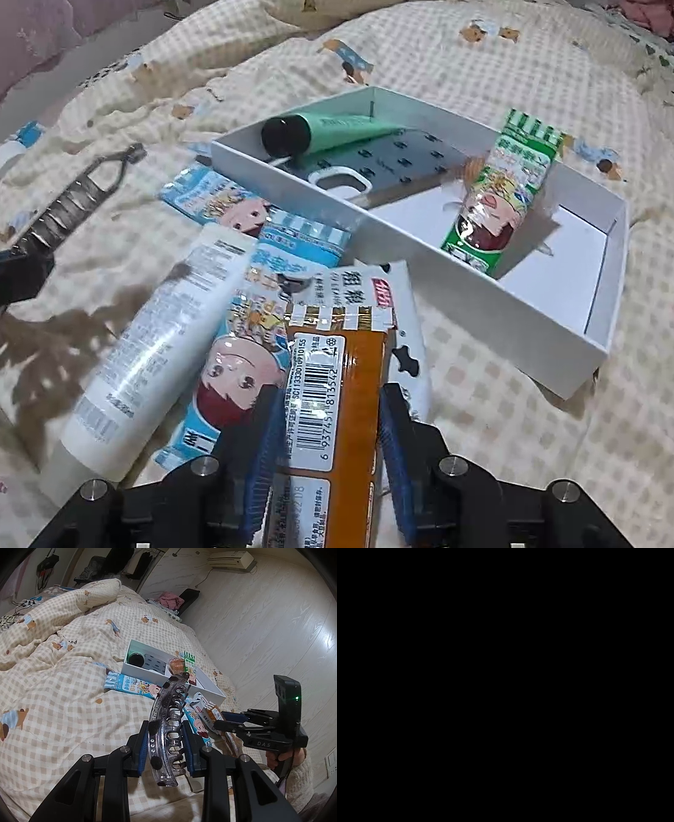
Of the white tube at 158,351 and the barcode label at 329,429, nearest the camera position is the barcode label.
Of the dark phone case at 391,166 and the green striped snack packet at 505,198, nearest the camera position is the green striped snack packet.
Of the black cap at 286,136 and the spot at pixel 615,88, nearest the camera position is the black cap at 286,136.
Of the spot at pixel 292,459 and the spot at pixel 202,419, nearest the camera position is the spot at pixel 292,459.
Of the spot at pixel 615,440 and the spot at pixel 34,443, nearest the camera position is the spot at pixel 34,443.
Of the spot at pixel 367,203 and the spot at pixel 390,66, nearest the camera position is the spot at pixel 367,203.
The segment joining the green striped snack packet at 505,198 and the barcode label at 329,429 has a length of seventeen centimetres.
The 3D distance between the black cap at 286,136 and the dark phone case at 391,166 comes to eight centimetres.
